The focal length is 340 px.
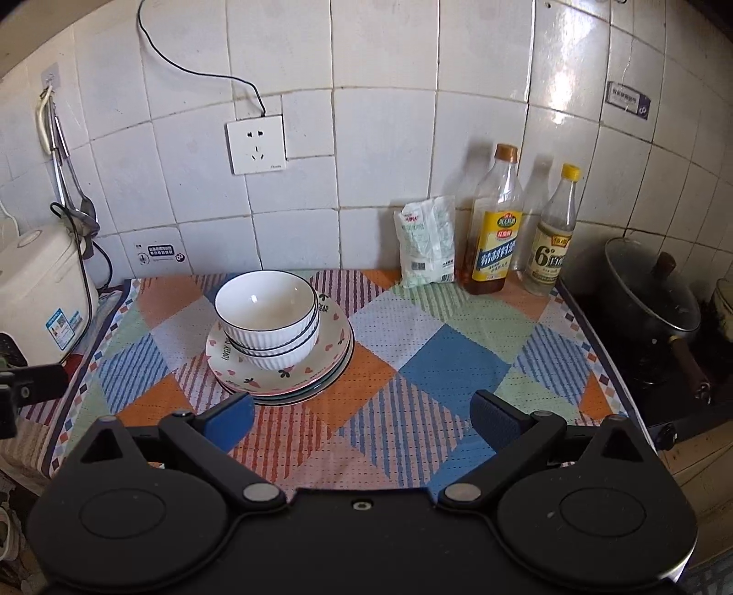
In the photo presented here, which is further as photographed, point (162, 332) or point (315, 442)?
point (162, 332)

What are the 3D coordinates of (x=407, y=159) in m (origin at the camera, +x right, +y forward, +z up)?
(0.071, 0.468, 0.242)

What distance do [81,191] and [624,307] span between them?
98.2cm

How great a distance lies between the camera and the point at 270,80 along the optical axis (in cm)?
37.8

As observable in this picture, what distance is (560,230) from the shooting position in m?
0.464

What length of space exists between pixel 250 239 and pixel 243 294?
0.702 ft

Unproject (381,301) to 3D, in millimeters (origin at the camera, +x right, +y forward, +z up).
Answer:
(36, 543, 31)

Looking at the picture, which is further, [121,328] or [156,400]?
[121,328]

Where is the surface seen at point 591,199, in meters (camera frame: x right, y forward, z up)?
(0.422, 0.490, 0.221)

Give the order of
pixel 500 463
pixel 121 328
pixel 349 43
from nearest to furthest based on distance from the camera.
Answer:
pixel 500 463 < pixel 349 43 < pixel 121 328

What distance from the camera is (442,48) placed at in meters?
0.347

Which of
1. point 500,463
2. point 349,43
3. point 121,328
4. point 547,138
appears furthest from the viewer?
point 121,328

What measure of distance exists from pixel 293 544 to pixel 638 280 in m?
0.692

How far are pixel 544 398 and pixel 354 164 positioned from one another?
0.426 meters

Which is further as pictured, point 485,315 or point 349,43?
point 485,315

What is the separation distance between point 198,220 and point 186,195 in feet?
0.172

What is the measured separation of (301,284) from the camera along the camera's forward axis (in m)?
0.397

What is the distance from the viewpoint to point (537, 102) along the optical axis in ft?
1.272

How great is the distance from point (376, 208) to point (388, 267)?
0.378 feet

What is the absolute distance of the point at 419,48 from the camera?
0.349 meters

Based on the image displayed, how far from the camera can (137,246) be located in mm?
549

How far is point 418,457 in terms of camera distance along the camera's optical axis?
0.353 metres

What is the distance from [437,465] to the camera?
344mm
